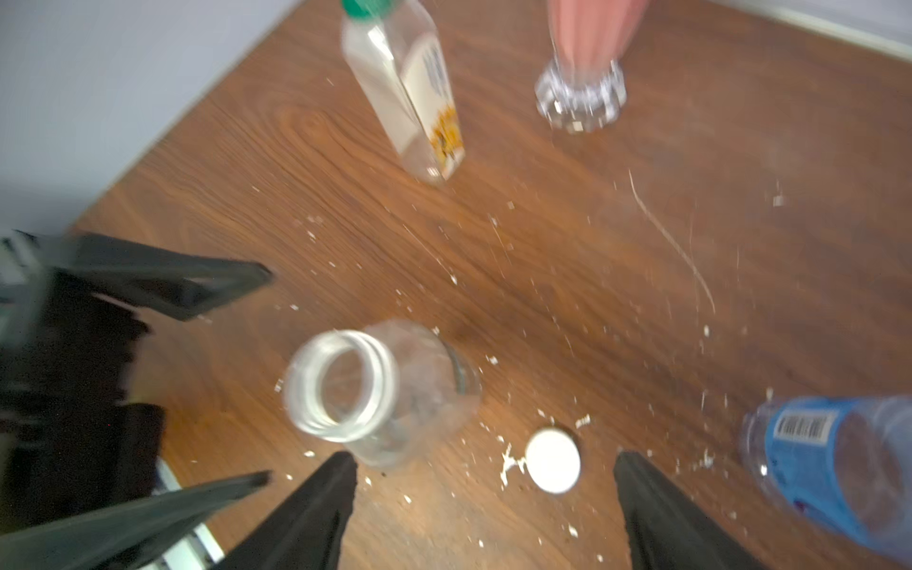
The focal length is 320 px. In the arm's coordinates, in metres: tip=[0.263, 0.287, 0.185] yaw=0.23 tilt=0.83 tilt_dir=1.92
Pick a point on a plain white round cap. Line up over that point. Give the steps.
Plain white round cap: at (552, 454)
Where the gripper would land: (499, 435)
Error right in the image ≈ 0.040 m
Error up in the image ≈ -0.012 m
Image right, in the arm's axes = (cos(yaw), sin(yaw)) = (cos(0.23), sin(0.23)) = (0.974, 0.228)
Image up, in the arm's axes = (-sin(yaw), cos(yaw)) = (-0.228, 0.974)
Move = error right × image right + error up × image up = 0.040 × (0.974, 0.228) + (-0.012) × (-0.228, 0.974) = (0.042, -0.003) m
Target = tip + move = (0.263, 0.287) + (0.042, -0.003) = (0.305, 0.284) m
Distance to move = √(0.042² + (-0.003)²) = 0.042 m
Lined up to begin with (within 0.02 m)? 0.042 ≥ 0.02, so no
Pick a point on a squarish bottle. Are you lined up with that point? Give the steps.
Squarish bottle: at (391, 44)
Where the gripper would land: (499, 435)
Error right in the image ≈ -0.065 m
Error up in the image ≈ 0.237 m
Image right, in the arm's axes = (cos(yaw), sin(yaw)) = (cos(0.23), sin(0.23)) = (0.974, 0.228)
Image up, in the arm's axes = (-sin(yaw), cos(yaw)) = (-0.228, 0.974)
Move = error right × image right + error up × image up = -0.065 × (0.974, 0.228) + 0.237 × (-0.228, 0.974) = (-0.117, 0.216) m
Target = tip + move = (0.263, 0.287) + (-0.117, 0.216) = (0.146, 0.503) m
Distance to move = √((-0.117)² + 0.216²) = 0.246 m
Lined up (within 0.02 m)? 0.246 ≥ 0.02, so no
